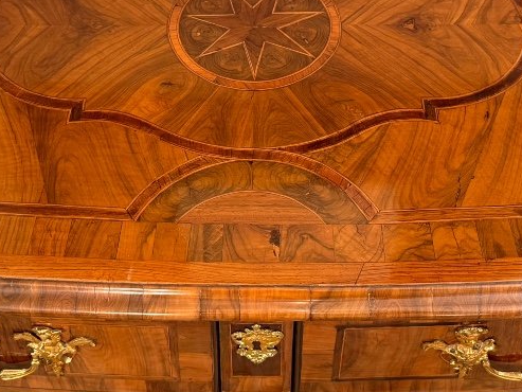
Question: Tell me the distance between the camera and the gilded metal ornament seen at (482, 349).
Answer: The gilded metal ornament seen at (482, 349) sits about 1.50 meters away.

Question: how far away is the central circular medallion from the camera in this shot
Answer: Around 1.59 meters.

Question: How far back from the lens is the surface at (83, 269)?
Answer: About 1.41 meters.

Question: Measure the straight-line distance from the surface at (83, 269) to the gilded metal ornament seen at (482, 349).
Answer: Around 0.41 meters.

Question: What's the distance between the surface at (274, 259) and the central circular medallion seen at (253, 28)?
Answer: 0.29 meters or so.

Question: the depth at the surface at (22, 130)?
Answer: I'd estimate 1.51 meters.

